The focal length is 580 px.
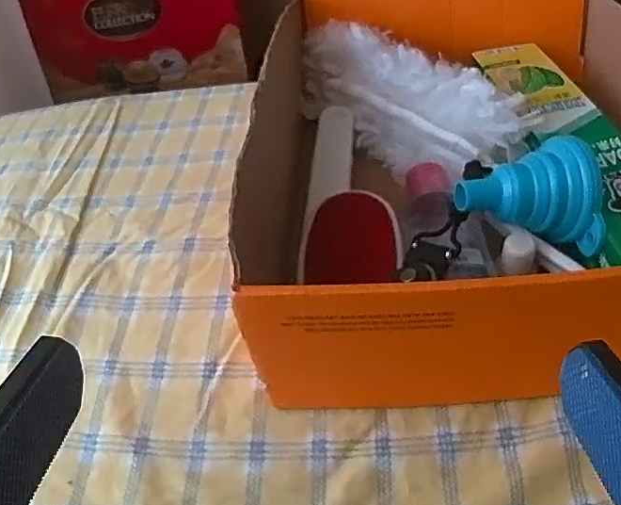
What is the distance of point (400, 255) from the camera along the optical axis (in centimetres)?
30.9

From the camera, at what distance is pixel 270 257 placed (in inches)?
11.68

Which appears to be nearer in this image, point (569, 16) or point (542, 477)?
point (542, 477)

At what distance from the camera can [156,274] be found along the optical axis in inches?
14.00

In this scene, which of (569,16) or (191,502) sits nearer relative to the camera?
(191,502)

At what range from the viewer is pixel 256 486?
253 mm

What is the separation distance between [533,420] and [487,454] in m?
0.029

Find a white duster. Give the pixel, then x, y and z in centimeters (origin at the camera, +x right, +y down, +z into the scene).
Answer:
[403, 85], at (6.1, -10.8, 36.3)

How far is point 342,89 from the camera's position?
0.406m

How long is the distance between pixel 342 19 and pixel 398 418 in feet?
0.985

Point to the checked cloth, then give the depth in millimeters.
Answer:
(73, 226), 396 millimeters

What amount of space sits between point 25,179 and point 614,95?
47.6 centimetres

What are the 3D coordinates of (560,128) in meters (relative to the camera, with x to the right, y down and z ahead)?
(0.158, -0.075, 0.335)

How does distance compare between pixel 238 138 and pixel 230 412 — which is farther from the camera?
pixel 238 138

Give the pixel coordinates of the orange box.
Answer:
(506,330)

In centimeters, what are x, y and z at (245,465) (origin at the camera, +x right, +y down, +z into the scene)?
(-3.1, 10.2, 26.1)

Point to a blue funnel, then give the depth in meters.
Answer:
(534, 198), 0.284 meters

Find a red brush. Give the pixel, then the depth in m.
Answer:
(346,236), 0.321 m

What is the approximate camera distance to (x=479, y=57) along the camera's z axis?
406mm

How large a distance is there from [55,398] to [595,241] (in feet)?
0.888

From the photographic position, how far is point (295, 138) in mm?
388

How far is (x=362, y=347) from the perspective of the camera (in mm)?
233
